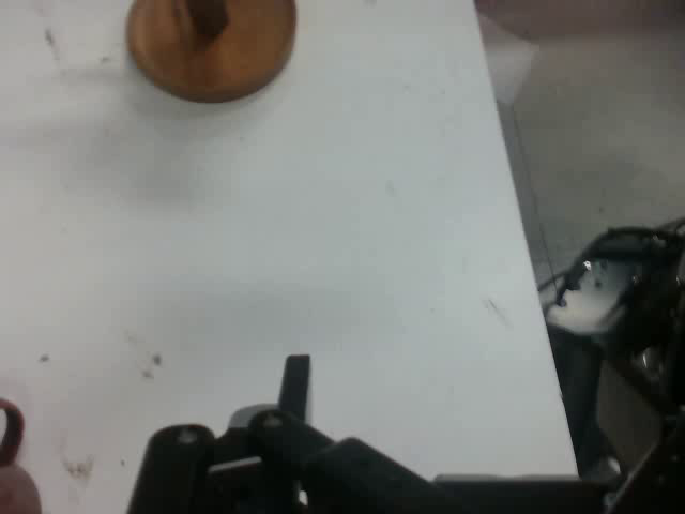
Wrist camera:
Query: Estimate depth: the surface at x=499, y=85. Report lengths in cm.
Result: roughly 125.3 centimeters
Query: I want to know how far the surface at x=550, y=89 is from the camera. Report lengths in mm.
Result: roughly 1258 millimeters
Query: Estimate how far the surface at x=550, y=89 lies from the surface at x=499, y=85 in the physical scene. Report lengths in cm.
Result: roughly 10.0 centimeters
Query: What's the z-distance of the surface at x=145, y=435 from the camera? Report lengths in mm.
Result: roughly 452 millimeters
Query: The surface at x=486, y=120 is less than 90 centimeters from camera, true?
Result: yes
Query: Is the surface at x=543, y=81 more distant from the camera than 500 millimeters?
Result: yes
